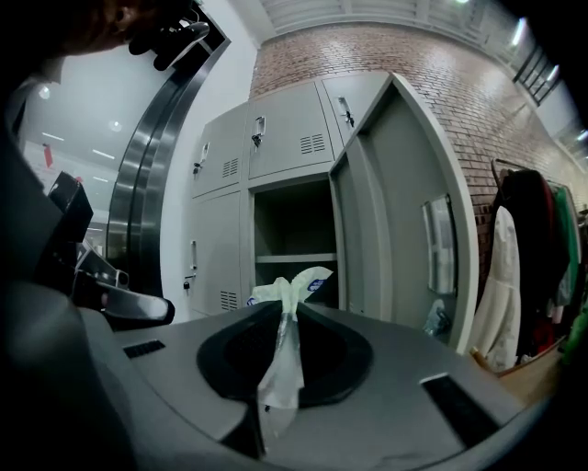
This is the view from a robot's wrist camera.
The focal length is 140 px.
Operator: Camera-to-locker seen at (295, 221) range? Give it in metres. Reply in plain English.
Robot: Seen from the camera, the locker seen at (295, 221) lies at a depth of 0.709 m.
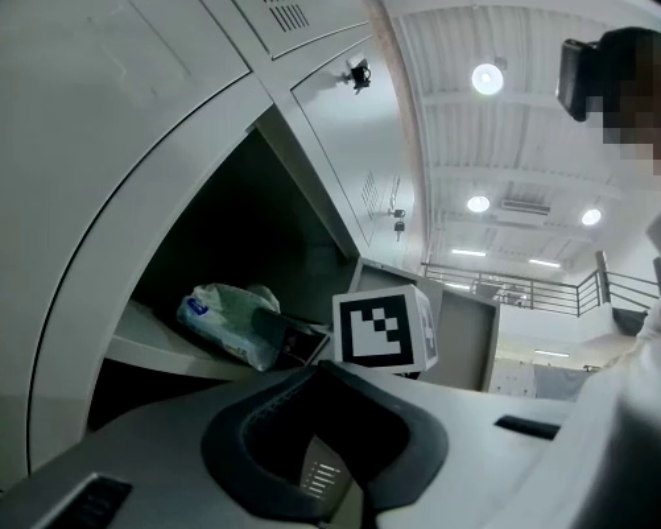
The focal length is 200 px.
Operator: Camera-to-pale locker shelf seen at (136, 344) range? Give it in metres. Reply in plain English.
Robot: Seen from the camera, the pale locker shelf seen at (136, 344) lies at a depth of 0.106 m.
